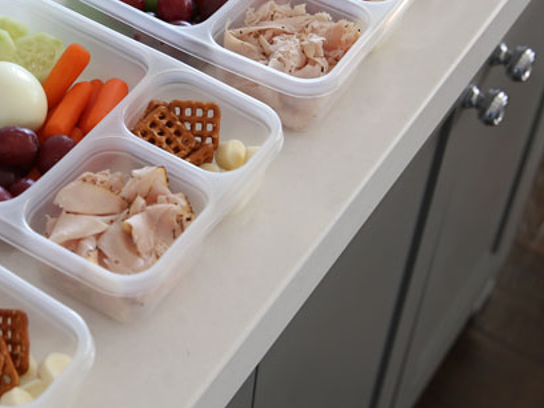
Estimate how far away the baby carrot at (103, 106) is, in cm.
86.6
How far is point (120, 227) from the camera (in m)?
0.785
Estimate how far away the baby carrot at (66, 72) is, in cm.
88.7
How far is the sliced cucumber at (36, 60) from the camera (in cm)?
91.1
